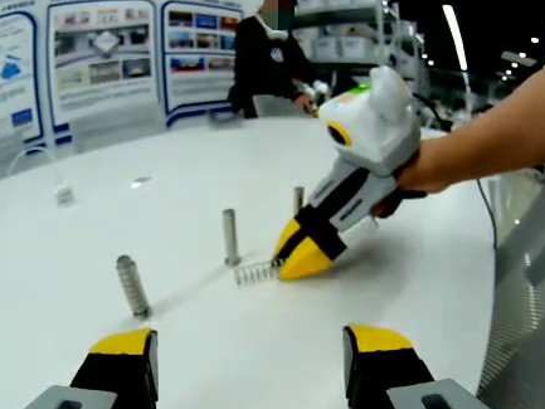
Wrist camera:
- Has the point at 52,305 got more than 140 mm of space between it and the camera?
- yep
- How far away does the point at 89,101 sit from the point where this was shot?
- 1603 mm
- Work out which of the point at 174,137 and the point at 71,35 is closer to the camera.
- the point at 174,137
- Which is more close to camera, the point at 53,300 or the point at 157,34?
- the point at 53,300
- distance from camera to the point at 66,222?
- 330 mm
